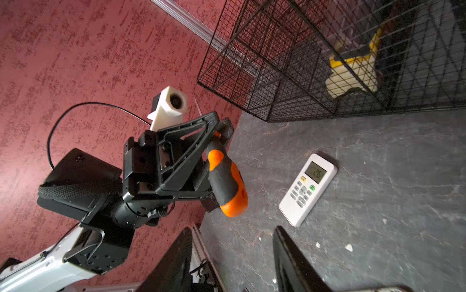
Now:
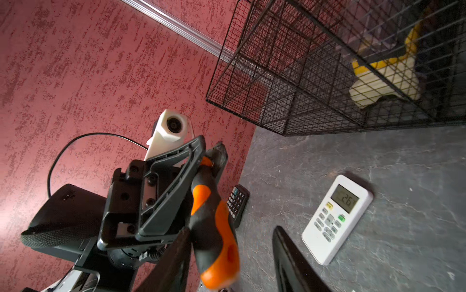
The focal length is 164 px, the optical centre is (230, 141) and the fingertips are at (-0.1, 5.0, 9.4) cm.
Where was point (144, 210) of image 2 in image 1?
[163, 170]
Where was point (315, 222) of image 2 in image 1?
[290, 193]
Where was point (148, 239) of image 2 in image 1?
[166, 194]
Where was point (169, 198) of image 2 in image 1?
[187, 160]
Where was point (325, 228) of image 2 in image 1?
[298, 197]
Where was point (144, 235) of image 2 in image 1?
[165, 189]
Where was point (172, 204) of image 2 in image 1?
[189, 165]
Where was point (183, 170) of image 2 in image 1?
[199, 138]
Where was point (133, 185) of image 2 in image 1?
[148, 151]
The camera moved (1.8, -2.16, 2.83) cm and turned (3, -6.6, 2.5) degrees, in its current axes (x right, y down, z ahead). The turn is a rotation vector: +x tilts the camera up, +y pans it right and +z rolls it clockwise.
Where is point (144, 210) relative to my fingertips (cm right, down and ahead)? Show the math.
Same point in image 1: (163, 170)
Lens distortion: small, but non-square pixels can throw off triangulation
Depth ≈ 13.1 cm
Right of the camera ≈ -6.9 cm
Down from the camera ≈ 5.1 cm
Offset = (right, down, depth) - fingertips = (-6.9, 5.1, 13.1) - (-0.1, 5.0, 9.4) = (-6.8, 0.1, 3.7) cm
Would closing now pinch that exact spot? no
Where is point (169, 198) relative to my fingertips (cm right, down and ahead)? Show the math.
Same point in image 1: (187, 160)
Lens distortion: small, but non-square pixels can throw off triangulation
Depth ≈ 12.3 cm
Right of the camera ≈ -4.5 cm
Down from the camera ≈ 3.9 cm
Offset = (right, down, depth) - fingertips = (-4.5, 3.9, 12.3) - (-0.1, 5.0, 9.4) = (-4.4, -1.1, 2.9) cm
Would closing now pinch that exact spot? no
